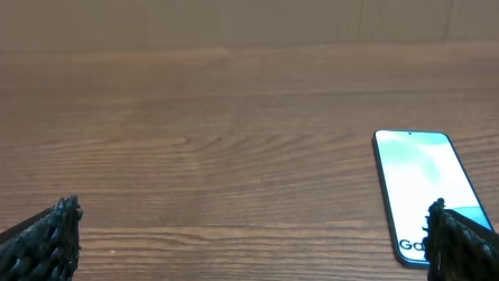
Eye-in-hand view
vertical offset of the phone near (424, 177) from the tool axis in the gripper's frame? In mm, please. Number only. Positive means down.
139
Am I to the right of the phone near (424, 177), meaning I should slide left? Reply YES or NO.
NO.
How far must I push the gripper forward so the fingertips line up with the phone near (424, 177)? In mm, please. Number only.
193
